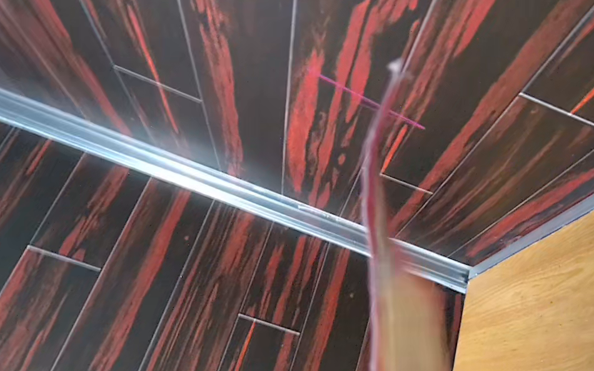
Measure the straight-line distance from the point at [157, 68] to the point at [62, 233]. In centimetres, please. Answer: 36.3 cm
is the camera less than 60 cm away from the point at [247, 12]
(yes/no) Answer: Yes
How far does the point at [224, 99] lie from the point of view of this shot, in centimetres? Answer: 58.4 cm
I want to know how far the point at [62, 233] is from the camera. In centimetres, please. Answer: 78.6 cm
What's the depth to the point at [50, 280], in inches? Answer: 29.7 in
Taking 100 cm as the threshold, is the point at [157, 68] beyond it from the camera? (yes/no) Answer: No
